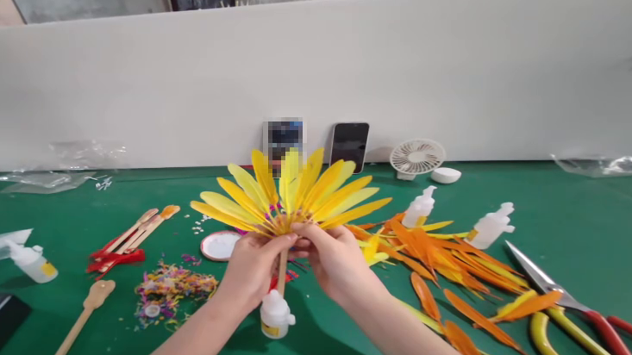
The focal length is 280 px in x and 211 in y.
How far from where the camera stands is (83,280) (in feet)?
1.014

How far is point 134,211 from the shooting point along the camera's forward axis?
486 mm

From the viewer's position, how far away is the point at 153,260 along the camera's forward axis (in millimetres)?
362

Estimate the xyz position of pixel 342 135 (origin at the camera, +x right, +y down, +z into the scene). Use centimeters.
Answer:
(5.2, -12.1, 66.5)

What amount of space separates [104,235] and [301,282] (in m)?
0.352

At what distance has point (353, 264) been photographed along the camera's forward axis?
25.8 centimetres

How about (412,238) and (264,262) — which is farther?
(412,238)

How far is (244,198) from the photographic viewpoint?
268 millimetres

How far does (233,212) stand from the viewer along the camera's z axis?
0.264m

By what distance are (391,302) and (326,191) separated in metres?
0.139

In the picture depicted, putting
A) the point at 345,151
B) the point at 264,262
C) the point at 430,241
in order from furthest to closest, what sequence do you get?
the point at 345,151 > the point at 430,241 > the point at 264,262

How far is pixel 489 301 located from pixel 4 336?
56.7 centimetres

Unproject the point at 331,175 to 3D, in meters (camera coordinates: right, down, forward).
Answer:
(0.014, -0.003, 0.287)

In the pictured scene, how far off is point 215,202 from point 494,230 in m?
0.396

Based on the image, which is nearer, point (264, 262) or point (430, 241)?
point (264, 262)

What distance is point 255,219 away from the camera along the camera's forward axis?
0.914 ft

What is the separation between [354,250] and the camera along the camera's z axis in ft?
0.905

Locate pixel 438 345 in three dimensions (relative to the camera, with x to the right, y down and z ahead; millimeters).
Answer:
(91, 171, 235)

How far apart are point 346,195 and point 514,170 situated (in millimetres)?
611

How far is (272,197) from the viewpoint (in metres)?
0.279

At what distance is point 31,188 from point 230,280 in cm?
67.8

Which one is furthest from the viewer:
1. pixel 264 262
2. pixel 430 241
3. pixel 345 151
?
pixel 345 151
